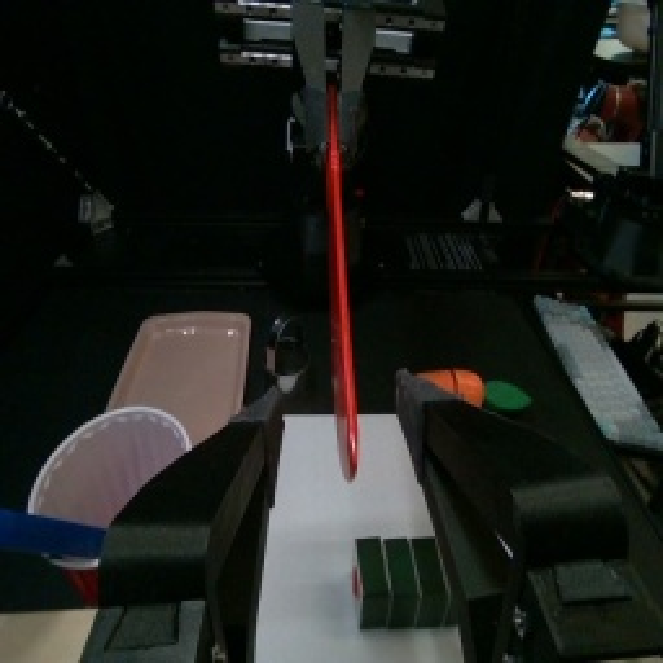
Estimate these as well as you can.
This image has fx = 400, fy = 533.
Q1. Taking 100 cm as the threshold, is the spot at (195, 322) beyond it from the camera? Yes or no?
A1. No.

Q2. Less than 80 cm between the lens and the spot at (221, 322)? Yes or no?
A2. Yes.

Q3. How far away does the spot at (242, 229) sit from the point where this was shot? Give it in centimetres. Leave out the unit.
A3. 78.3

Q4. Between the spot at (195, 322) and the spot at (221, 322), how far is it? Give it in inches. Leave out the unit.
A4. 1.5

